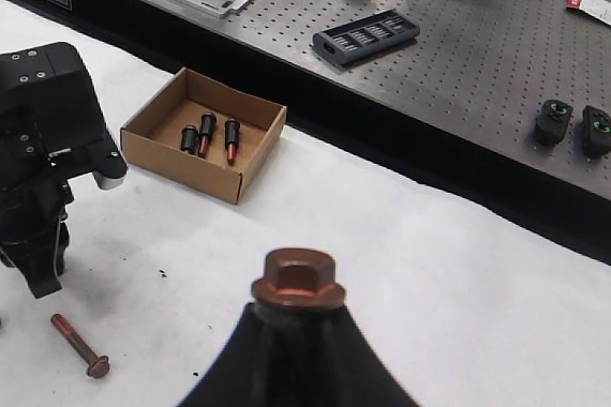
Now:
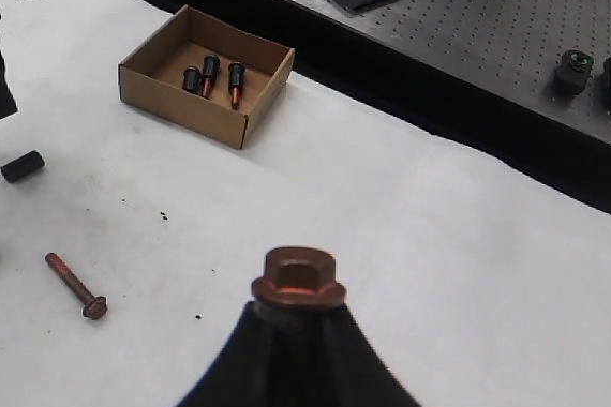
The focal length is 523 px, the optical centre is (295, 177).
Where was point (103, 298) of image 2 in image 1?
[106, 357]
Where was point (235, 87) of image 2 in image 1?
[231, 143]
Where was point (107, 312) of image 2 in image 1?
[110, 371]
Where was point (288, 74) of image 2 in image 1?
[282, 129]
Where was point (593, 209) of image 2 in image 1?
[576, 254]
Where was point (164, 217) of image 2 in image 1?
[163, 275]
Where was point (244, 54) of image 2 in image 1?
[240, 112]
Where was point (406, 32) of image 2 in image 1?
[393, 86]
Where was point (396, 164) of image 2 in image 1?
[385, 214]
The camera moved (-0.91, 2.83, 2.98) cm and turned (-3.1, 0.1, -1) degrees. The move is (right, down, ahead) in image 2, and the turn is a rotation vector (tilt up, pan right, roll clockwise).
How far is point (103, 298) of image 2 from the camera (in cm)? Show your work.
In image 1: (106, 357)
Lens distortion: small
Corrected for the turn = (106, 357) rotated by (3.1, -0.1, 1) degrees = (105, 323)
Parallax in y = 323 − 298 = 25 px
Pixels from centre = 323 − 177 = 146 px
Depth = (focal length × move down − pixels from centre × move ahead) ÷ parallax = (523 × 2.83 − 146 × 2.98) ÷ 25 = (1480.09 − 435.08) ÷ 25 = 1045.01 ÷ 25 = 41.8 cm
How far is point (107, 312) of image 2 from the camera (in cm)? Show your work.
In image 1: (110, 371)
Lens distortion: small
Corrected for the turn = (110, 371) rotated by (3.1, -0.1, 1) degrees = (109, 336)
Parallax in y = 336 − 312 = 24 px
Pixels from centre = 336 − 177 = 159 px
Depth = (focal length × move down − pixels from centre × move ahead) ÷ parallax = (523 × 2.83 − 159 × 2.98) ÷ 24 = (1480.09 − 473.82) ÷ 24 = 1006.27 ÷ 24 = 41.9 cm
